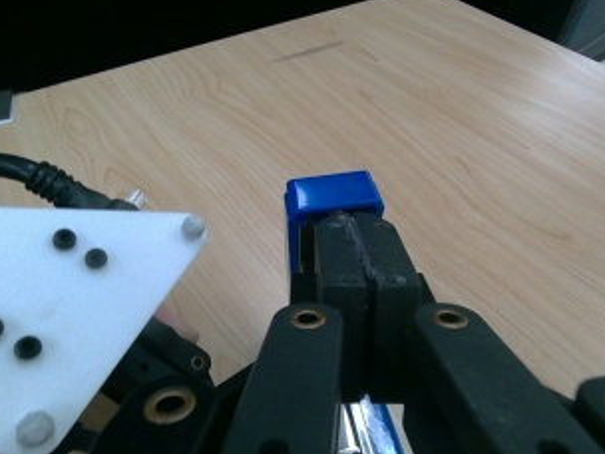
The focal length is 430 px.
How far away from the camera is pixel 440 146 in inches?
13.40

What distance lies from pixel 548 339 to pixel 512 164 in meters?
0.15

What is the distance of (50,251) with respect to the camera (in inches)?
3.36

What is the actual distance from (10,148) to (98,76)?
0.11 metres

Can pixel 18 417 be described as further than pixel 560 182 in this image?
No

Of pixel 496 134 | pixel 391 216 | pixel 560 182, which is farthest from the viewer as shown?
pixel 496 134

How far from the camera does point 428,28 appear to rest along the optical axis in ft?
1.60

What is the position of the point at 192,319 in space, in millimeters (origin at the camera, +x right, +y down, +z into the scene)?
(-60, 50, 236)

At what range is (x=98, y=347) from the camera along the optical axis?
0.274 ft

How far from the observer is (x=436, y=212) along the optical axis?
0.29 metres

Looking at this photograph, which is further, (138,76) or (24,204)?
(138,76)

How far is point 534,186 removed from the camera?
1.011ft

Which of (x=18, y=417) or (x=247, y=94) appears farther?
(x=247, y=94)

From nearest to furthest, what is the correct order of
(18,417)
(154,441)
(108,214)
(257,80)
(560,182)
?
1. (154,441)
2. (18,417)
3. (108,214)
4. (560,182)
5. (257,80)

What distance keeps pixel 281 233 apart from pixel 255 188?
0.156ft

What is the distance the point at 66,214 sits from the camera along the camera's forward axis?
0.09 m

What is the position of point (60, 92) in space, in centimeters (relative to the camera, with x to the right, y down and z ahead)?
(-21.7, -12.1, 39.3)

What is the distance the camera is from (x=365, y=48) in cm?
45.3

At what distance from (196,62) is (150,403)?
16.77 inches

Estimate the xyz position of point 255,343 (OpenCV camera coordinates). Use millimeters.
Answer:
(-24, 61, 226)

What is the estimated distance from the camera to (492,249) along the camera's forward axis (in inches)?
10.58

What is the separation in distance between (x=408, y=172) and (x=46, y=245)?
27.1cm

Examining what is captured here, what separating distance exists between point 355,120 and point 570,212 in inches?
6.98
